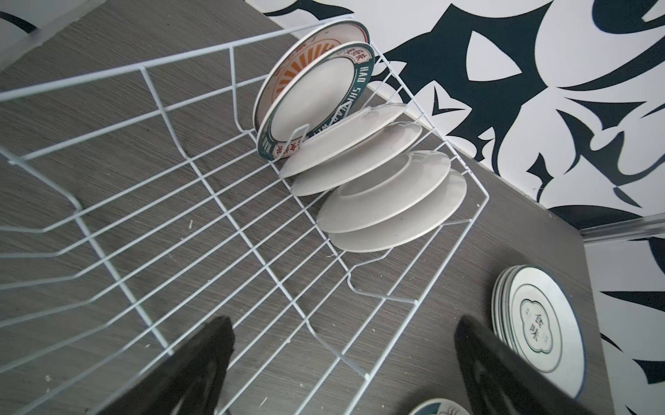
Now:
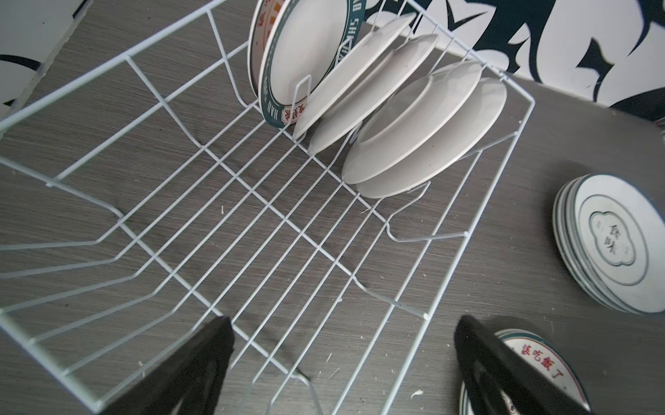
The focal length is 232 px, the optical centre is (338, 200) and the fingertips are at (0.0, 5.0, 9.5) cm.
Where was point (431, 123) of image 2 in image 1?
[405, 199]
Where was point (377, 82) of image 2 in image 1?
[367, 150]
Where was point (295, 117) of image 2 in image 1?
[286, 153]
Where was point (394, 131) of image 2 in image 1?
[372, 195]
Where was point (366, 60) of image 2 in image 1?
[363, 131]
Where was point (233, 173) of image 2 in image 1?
[213, 191]
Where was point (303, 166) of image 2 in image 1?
[284, 200]
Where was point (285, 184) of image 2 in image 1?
[262, 214]
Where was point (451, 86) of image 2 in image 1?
[426, 170]
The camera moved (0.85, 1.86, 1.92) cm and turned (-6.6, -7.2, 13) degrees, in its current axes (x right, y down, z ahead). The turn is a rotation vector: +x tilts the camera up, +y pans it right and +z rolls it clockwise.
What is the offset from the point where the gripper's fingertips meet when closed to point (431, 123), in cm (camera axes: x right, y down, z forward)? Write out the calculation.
Same point in image 1: (405, 199)
Lens distortion: small, but non-square pixels can throw off triangulation
Depth by eye ≈ 19.0 cm
Right of the camera ≈ 7.5 cm
Down from the camera ≈ -5.8 cm
From the fingertips = (right, down, depth) - fingertips = (7.5, -5.8, 19.0) - (0.0, 5.0, 9.5) = (7.5, -10.8, 9.5) cm
Between the fingers? no
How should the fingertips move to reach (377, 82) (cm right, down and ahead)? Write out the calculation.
Same point in image 1: (367, 150)
Lens distortion: small, but non-square pixels can throw off triangulation
Depth by eye ≈ 21.2 cm
Right of the camera ≈ 3.5 cm
Down from the camera ≈ -10.1 cm
From the fingertips = (right, down, depth) - fingertips = (3.5, -10.1, 21.2) - (0.0, 5.0, 9.5) = (3.5, -15.1, 11.7) cm
Between the fingers? no
